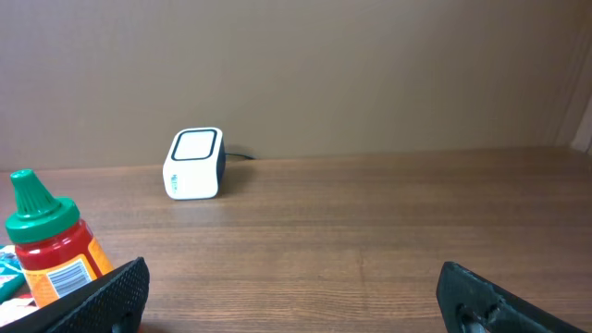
side offset from the gripper to the red bottle at 46,245 = left by 0.168 metres
gripper approach distance the red bottle at 46,245 = 0.088 metres
